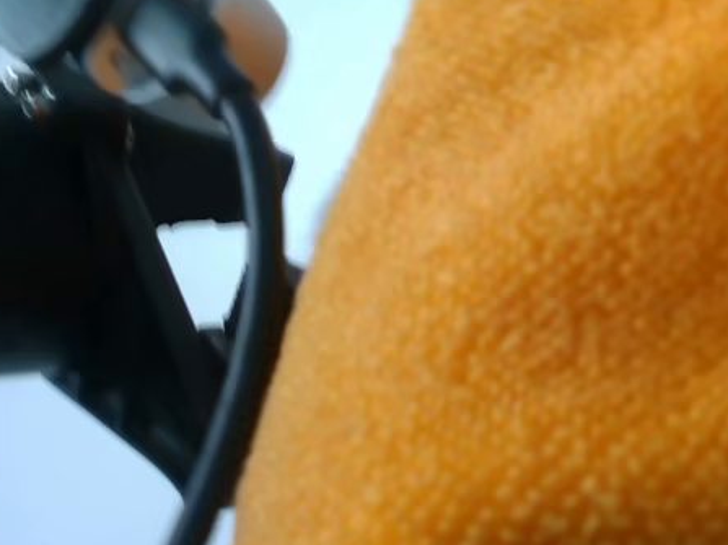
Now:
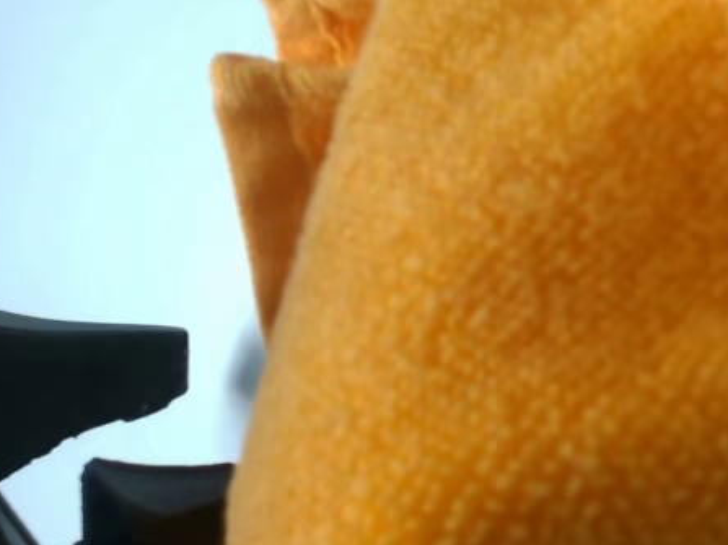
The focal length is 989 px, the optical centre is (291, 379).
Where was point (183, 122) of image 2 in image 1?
out of view
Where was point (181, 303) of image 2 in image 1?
[300, 108]
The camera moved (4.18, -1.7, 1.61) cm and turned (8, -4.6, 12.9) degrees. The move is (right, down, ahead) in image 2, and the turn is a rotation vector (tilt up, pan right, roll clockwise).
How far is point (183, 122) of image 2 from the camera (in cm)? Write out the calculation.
In image 1: out of view, so can't triangulate
Depth by eye: about 25.9 cm
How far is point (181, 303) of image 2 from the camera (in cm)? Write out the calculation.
In image 1: (300, 108)
Lens distortion: small
Without the rotation = (300, 108) rotated by (-8, 4.6, -12.9) degrees = (334, 246)
Parallax in x = 334 - 181 = 153 px
Pixels from centre = 334 - 291 = 43 px
Depth = (focal length * move right - pixels from centre * move ahead) / parallax = (989 * 4.18 - 43 * 1.61) / 153 = (4134.02 - 69.23) / 153 = 4064.79 / 153 = 26.6 cm
